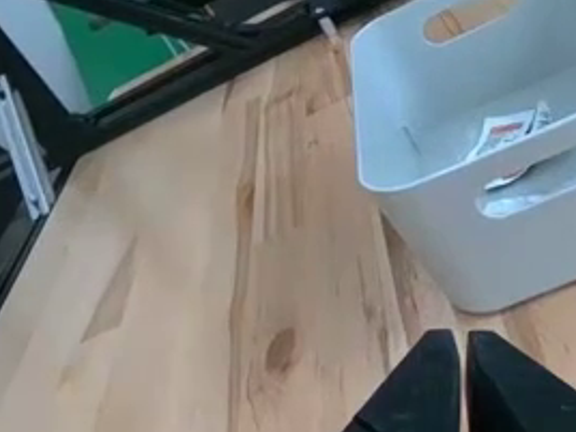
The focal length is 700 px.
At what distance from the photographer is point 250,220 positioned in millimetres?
483

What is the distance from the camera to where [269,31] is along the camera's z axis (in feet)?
2.372

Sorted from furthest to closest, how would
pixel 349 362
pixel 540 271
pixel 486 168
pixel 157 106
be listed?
pixel 157 106 > pixel 349 362 > pixel 540 271 > pixel 486 168

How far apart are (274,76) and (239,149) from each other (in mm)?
131

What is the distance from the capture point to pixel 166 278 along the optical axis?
481mm

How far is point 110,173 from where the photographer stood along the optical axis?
0.708m

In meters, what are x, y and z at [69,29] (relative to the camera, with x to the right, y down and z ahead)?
(-1.012, -0.886, 3.535)

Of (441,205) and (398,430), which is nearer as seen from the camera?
(398,430)

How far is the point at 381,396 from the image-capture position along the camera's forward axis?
79mm

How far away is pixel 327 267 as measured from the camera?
392 mm

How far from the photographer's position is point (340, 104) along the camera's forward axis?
0.556 meters

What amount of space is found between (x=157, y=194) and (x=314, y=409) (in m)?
0.330

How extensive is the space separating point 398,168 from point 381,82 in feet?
0.247

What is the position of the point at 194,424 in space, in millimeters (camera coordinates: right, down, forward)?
(-44, 102, 349)

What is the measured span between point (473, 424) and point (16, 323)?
20.01 inches

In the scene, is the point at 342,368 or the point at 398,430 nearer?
the point at 398,430

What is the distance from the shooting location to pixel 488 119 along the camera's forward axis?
414mm

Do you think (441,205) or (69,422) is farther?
(69,422)

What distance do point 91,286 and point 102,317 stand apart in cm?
5.1

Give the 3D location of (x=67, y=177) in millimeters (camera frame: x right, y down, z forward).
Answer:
(-221, -39, 761)

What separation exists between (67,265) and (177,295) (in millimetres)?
162

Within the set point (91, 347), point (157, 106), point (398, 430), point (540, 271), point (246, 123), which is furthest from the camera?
point (157, 106)

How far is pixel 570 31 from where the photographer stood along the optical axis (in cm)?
39.7
